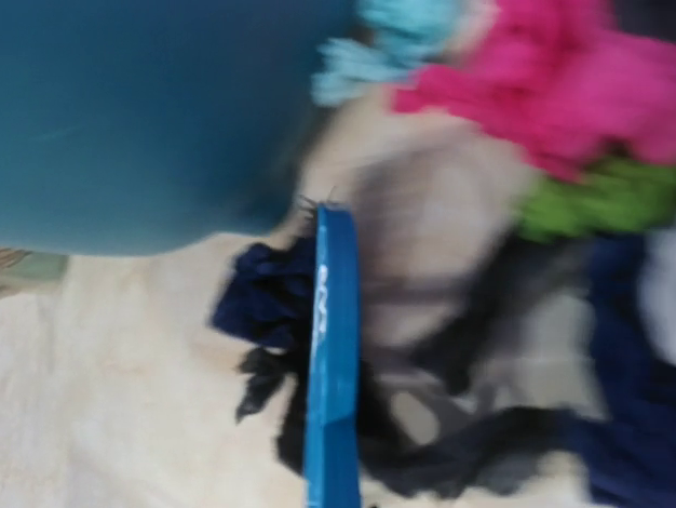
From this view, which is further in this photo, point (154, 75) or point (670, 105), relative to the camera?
point (154, 75)

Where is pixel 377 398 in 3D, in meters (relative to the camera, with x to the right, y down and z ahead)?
(0.012, 0.045, 0.168)

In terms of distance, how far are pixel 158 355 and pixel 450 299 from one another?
0.180m

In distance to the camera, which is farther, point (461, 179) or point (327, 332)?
point (461, 179)

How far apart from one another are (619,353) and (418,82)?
10.5cm

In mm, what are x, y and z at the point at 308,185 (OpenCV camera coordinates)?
(-12, -28, 221)

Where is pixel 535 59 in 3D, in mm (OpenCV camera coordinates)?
(44, -43, 115)

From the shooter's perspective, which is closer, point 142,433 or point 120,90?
point 120,90

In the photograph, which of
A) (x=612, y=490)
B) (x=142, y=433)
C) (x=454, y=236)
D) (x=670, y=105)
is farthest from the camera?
(x=142, y=433)

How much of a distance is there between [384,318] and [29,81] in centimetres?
12.8

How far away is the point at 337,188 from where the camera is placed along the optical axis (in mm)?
209

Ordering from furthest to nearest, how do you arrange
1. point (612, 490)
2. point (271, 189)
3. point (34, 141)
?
point (271, 189) → point (34, 141) → point (612, 490)

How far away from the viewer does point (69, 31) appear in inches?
4.94

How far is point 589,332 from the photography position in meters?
0.122

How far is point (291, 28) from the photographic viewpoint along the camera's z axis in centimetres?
16.8

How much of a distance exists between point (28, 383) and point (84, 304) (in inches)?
5.58

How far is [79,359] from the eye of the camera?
0.361 meters

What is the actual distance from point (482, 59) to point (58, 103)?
4.34 inches

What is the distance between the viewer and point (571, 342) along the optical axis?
0.451 feet

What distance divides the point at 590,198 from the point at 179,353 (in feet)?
0.708

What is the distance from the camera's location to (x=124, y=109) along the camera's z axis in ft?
0.485

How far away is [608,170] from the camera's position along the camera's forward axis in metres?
0.106

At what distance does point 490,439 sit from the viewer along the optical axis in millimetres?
135
